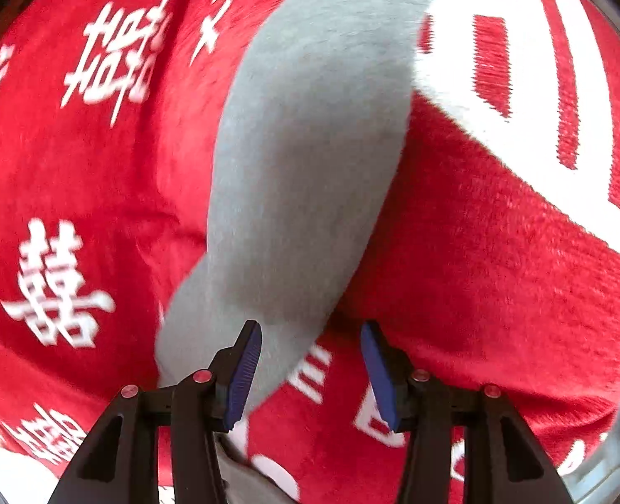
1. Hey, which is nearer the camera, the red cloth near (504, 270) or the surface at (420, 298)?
The red cloth near (504, 270).
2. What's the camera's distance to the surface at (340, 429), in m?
0.123 m.
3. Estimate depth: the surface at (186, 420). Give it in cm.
5.3 cm.
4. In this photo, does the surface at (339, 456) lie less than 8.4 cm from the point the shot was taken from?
No.
